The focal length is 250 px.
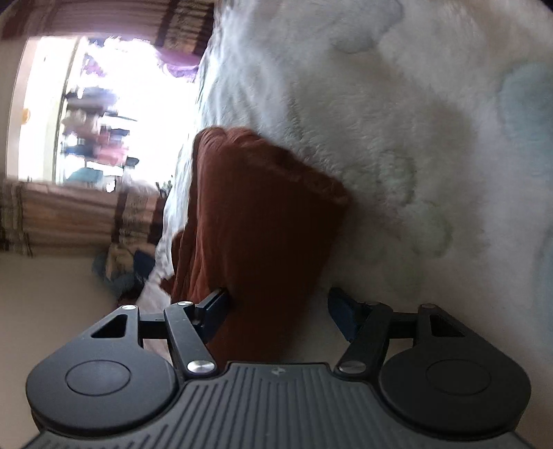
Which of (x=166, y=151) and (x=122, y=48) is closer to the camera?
(x=122, y=48)

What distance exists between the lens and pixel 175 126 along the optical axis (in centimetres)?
236.4

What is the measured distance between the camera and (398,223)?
0.105 metres

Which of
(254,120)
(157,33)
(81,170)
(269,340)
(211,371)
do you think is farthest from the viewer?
(81,170)

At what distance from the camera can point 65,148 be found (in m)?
1.920

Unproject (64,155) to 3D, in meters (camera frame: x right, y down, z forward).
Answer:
(-2.284, -0.823, 1.956)

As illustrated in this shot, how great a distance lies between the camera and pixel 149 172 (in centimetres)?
210.2

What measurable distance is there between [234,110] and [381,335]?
0.376 metres

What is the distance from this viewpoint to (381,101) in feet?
0.383

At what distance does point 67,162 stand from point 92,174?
0.341 m

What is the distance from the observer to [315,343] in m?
0.137

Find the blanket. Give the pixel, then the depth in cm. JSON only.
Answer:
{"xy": [415, 138], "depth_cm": 10.0}

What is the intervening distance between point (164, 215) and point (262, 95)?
1518 millimetres

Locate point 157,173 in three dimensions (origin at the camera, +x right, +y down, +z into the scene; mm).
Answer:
(-1116, -544, 2146)

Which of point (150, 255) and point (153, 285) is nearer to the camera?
point (153, 285)

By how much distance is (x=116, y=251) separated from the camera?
1842 mm

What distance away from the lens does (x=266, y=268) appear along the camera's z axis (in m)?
0.127

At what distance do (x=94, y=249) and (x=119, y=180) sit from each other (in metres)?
0.707
